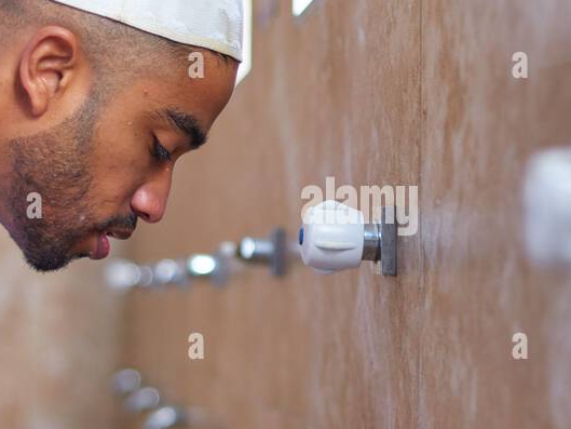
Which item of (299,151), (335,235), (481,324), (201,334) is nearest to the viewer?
(481,324)

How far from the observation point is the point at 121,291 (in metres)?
3.13

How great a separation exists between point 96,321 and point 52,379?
0.18 meters

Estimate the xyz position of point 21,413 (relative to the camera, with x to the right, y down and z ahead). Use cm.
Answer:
(-67, 50, 309)

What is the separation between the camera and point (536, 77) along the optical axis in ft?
2.04

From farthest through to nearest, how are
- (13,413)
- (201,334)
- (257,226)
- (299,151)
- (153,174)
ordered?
(13,413) → (201,334) → (257,226) → (299,151) → (153,174)

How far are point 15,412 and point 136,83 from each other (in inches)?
88.0

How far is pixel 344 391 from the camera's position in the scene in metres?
1.06

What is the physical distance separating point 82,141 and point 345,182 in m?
0.23

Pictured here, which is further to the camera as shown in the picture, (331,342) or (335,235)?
(331,342)

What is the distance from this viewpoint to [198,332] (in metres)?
1.99

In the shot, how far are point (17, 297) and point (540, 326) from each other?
2.63 metres

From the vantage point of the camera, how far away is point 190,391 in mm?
2085

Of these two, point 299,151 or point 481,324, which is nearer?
point 481,324

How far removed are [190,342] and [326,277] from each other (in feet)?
3.18

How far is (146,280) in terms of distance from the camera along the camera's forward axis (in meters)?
2.64

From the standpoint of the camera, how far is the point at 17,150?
1.04 meters

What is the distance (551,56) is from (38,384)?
267 cm

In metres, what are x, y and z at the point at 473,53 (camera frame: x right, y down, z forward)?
(0.11, -0.10, 0.73)

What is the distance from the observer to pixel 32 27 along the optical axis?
1.01 meters

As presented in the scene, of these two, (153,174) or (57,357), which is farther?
(57,357)

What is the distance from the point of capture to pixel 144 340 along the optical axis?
2.83 m

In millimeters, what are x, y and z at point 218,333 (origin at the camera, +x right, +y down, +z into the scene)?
(-99, 177, 1800)
